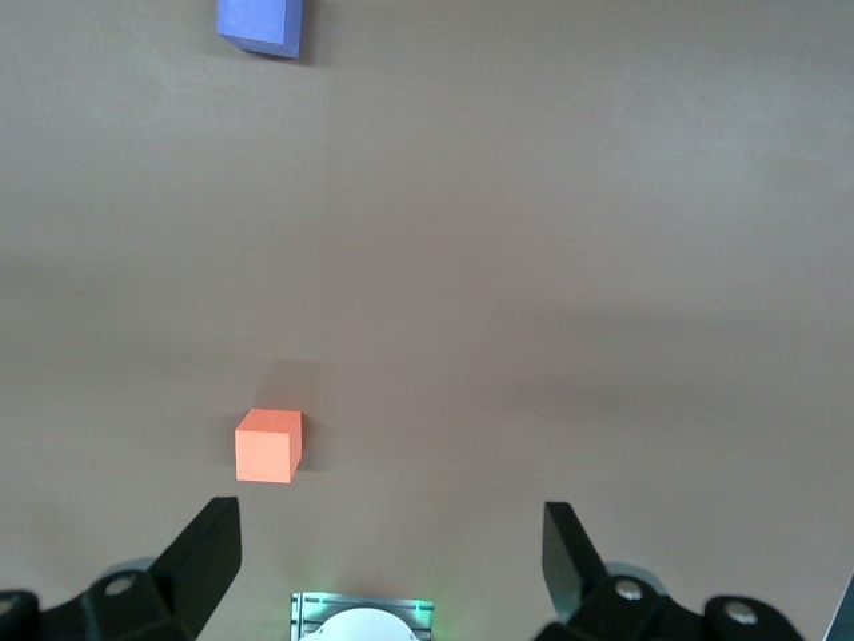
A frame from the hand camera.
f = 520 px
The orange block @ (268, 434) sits 44.4 cm from the gripper's fingertips.
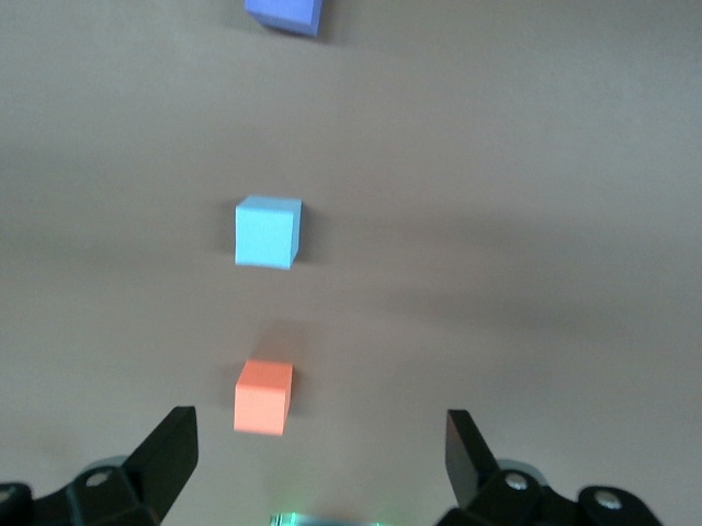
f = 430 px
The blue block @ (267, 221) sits 29.3 cm from the gripper's fingertips.
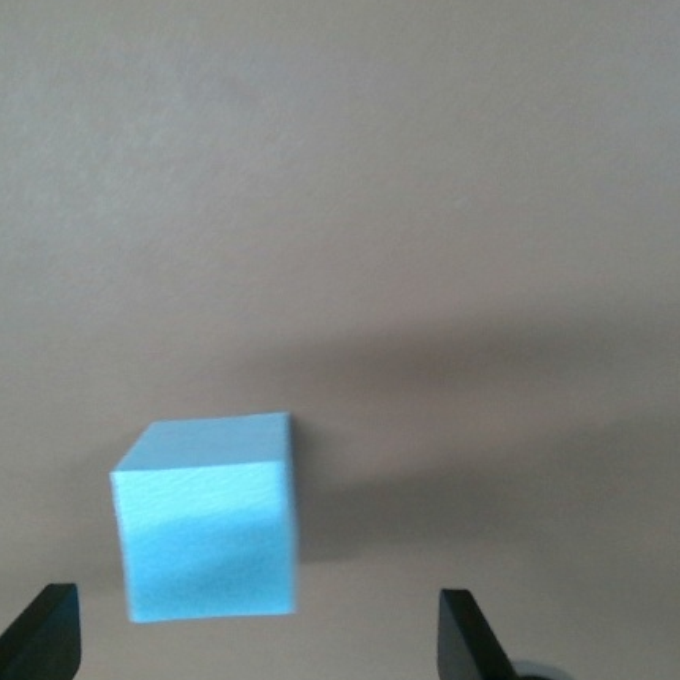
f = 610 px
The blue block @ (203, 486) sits 4.9 cm from the gripper's fingertips.
